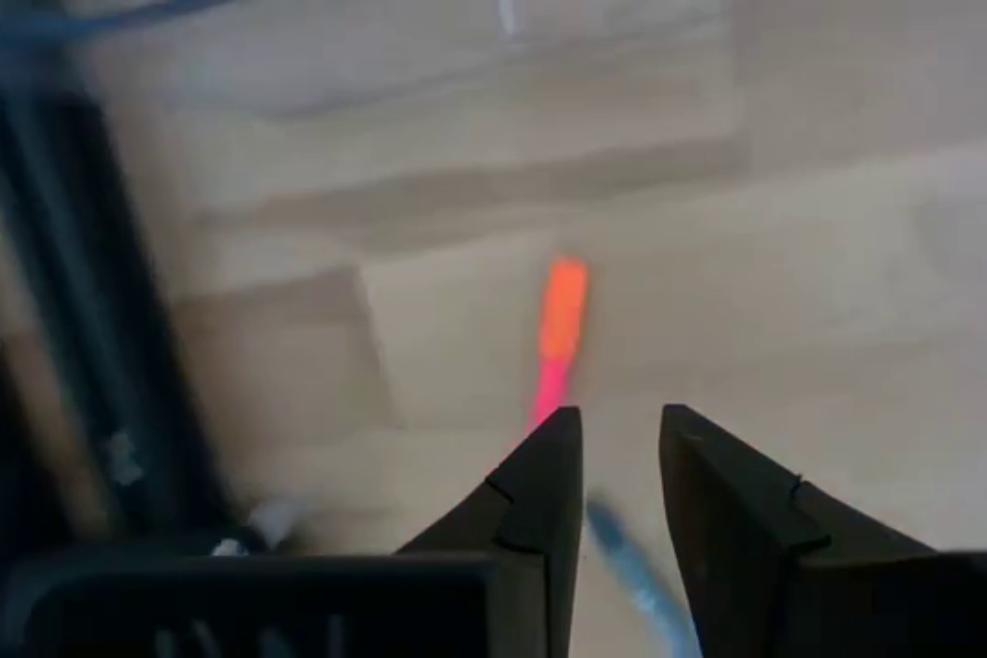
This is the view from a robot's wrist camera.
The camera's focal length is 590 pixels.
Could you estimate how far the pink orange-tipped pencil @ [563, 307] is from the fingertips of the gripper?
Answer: 5.7cm
